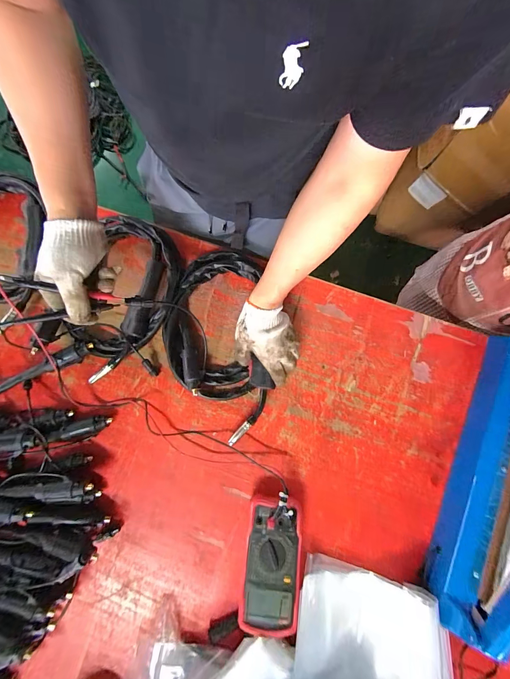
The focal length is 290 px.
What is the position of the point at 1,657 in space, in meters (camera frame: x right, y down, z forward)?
(-0.367, 0.460, 0.442)

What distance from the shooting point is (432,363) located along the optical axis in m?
0.604

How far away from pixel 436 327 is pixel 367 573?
0.483 meters

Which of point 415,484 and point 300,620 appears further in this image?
point 415,484

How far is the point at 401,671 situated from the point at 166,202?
0.930 meters

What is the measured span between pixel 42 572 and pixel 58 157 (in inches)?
24.05

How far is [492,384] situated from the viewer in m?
0.563

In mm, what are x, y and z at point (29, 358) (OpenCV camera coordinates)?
(-457, 35, 597)

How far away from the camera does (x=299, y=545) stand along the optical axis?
1.707 feet

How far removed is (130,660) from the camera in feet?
1.693

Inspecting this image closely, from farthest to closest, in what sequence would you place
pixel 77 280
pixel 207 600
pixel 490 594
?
1. pixel 207 600
2. pixel 490 594
3. pixel 77 280

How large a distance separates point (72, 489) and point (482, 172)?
1.141m

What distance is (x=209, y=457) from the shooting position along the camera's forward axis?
22.66 inches

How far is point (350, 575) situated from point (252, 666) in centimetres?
20.1

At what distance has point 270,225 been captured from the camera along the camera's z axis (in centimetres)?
53.9

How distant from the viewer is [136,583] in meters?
0.541

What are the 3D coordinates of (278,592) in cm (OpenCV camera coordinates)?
(3.9, 41.6, 49.8)

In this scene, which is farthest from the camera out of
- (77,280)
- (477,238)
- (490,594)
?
(477,238)

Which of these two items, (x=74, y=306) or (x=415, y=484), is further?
(x=415, y=484)

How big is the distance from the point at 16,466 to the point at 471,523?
82.8cm

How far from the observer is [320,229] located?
1.274 ft

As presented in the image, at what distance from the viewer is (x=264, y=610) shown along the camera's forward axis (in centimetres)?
49.1
